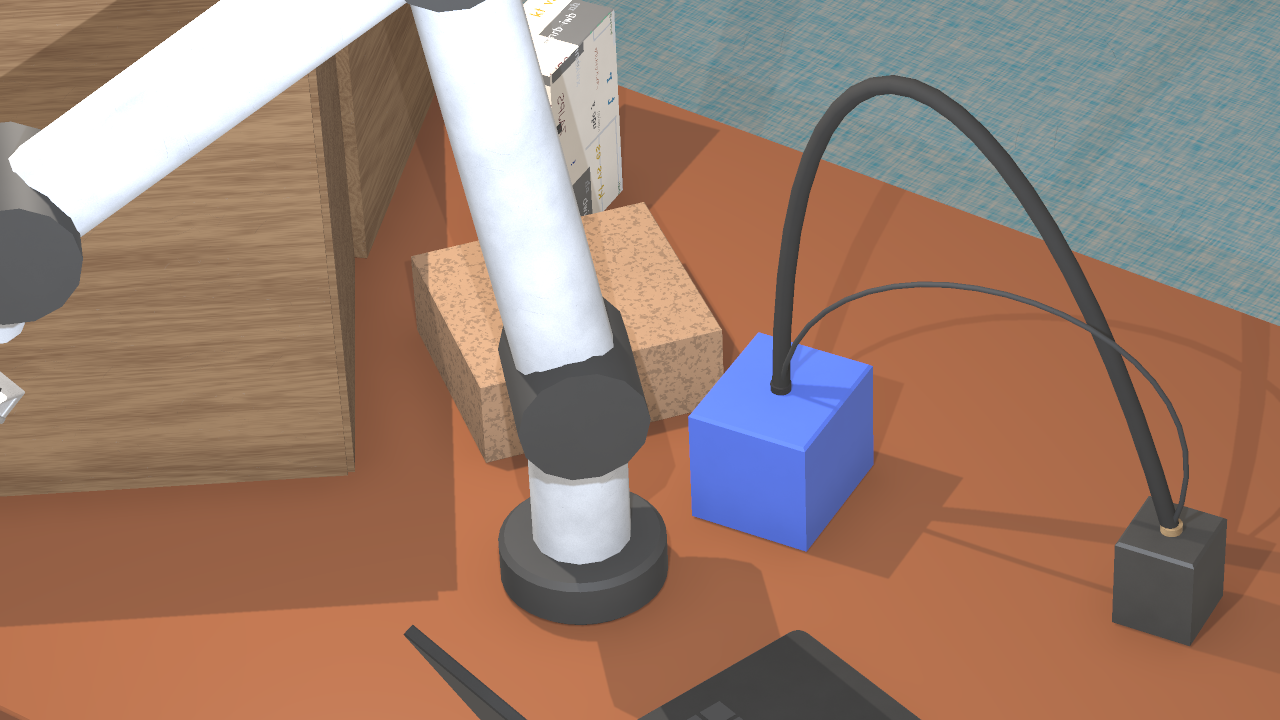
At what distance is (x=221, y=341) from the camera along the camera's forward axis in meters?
2.88

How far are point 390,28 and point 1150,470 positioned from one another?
703 millimetres

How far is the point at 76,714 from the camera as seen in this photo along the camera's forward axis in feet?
9.12

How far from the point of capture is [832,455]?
2.87m

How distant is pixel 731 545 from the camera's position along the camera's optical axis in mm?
2887

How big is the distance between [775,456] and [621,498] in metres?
0.11

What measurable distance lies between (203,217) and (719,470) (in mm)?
370

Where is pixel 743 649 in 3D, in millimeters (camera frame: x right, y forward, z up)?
(65, 2806, -183)

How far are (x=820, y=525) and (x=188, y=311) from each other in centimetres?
43.2

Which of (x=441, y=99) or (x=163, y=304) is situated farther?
(x=163, y=304)

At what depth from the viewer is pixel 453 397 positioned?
3.02 meters

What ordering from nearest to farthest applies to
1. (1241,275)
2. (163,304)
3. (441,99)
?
(441,99) → (163,304) → (1241,275)

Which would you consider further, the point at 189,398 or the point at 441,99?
the point at 189,398

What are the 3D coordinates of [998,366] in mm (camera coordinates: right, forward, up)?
(244, 3026, -4)

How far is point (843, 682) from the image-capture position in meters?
2.76

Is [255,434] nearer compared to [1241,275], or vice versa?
[255,434]

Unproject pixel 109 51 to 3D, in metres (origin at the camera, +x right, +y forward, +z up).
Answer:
(-0.327, 2.744, 0.190)

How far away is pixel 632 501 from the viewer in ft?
9.42

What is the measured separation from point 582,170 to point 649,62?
1478mm

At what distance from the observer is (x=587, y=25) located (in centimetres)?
309.2

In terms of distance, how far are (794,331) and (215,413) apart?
41.5 centimetres

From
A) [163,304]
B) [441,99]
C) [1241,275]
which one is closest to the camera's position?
[441,99]

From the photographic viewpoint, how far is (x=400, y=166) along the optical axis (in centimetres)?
321.9
